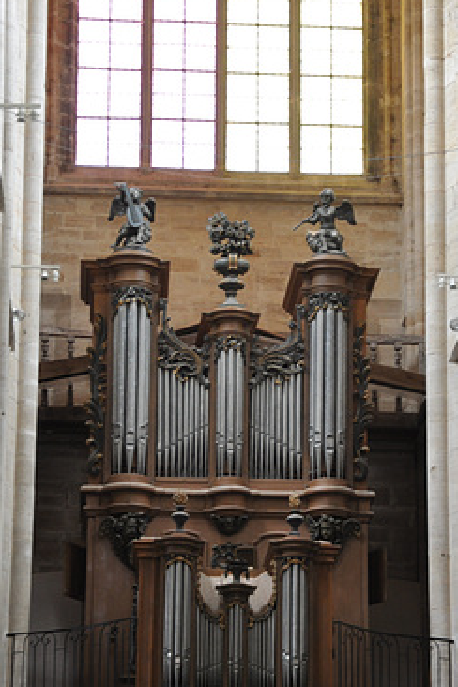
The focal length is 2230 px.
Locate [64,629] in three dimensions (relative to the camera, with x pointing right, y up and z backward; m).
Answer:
(-1.62, -2.82, -21.96)

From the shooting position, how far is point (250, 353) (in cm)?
2428

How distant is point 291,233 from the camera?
29.3 meters

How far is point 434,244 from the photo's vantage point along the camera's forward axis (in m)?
24.5

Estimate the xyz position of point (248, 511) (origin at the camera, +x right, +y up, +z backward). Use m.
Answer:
(0.21, -1.79, -23.65)

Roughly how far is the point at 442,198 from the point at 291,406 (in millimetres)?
2915

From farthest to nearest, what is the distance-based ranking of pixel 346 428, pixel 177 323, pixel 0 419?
pixel 177 323 > pixel 346 428 > pixel 0 419

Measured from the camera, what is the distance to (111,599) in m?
23.1

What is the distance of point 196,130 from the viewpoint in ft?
99.0

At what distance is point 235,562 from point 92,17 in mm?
10821

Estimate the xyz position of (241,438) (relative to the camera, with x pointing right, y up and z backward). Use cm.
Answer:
(13, -102, -2387)

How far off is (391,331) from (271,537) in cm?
584

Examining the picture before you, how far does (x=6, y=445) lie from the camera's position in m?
21.8

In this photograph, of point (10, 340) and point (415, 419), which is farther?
point (415, 419)

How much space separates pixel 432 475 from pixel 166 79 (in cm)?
901

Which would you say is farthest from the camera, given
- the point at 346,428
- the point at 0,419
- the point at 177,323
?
the point at 177,323

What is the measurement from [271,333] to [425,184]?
2.53m

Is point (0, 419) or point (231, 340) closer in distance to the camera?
point (0, 419)

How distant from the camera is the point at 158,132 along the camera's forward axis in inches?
1186

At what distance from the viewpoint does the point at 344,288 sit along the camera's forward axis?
80.0 feet

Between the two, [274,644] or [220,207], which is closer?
[274,644]

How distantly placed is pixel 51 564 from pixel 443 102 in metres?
6.81

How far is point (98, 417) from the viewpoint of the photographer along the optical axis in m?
23.9
